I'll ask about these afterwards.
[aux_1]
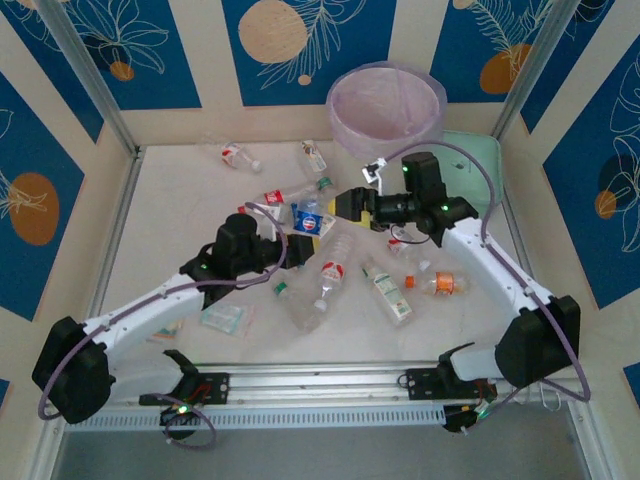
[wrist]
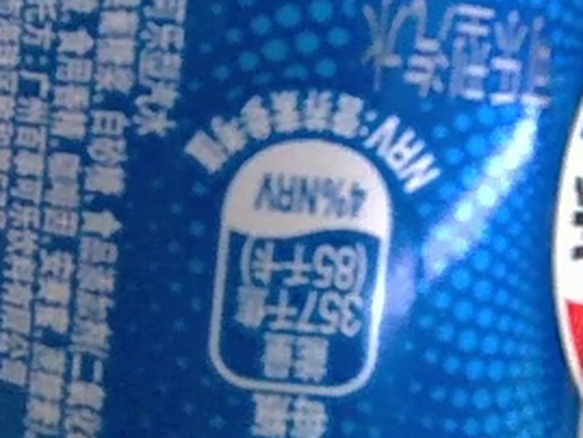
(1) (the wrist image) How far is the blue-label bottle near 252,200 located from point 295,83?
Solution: I'd say 0.8 cm.
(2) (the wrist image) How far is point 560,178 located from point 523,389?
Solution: Approximately 1.5 cm.
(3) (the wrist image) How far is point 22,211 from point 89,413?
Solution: About 1.4 cm, straight-line.
